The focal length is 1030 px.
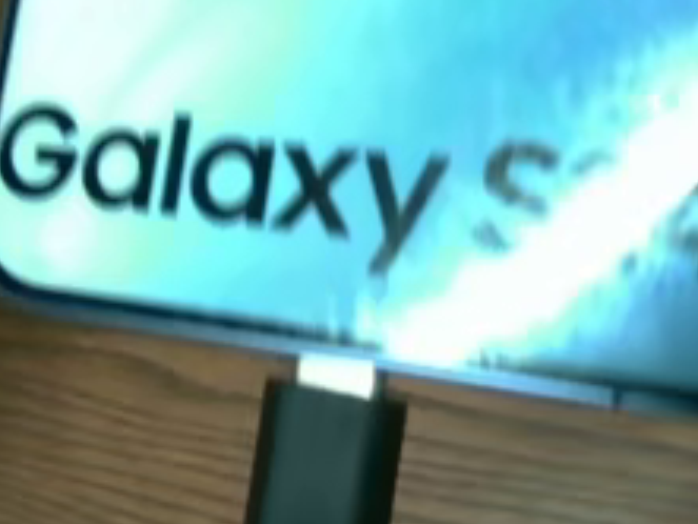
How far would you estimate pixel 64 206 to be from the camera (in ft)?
0.295

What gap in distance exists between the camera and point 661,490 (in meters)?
0.254

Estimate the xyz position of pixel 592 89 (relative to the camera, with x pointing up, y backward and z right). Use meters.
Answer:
(0.013, -0.078, 0.018)

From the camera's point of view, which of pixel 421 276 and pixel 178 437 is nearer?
pixel 421 276

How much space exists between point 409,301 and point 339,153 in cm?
1.3

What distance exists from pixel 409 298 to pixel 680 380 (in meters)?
0.021

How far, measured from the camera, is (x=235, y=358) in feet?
1.022

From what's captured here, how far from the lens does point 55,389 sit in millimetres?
337

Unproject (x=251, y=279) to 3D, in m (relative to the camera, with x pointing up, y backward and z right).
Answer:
(-0.001, -0.084, -0.008)

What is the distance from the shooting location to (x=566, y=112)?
79mm

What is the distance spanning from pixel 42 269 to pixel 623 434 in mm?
201

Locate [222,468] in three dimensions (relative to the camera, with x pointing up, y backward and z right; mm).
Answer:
(-61, -304, -38)

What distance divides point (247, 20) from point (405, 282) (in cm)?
2.6

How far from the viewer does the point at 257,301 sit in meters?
0.084

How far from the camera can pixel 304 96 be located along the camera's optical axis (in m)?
0.085

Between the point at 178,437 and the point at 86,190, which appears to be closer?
the point at 86,190

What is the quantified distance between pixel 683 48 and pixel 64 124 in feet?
0.171

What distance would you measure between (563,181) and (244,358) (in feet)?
0.787

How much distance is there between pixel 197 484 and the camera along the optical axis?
1.007 feet

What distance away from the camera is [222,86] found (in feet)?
0.284
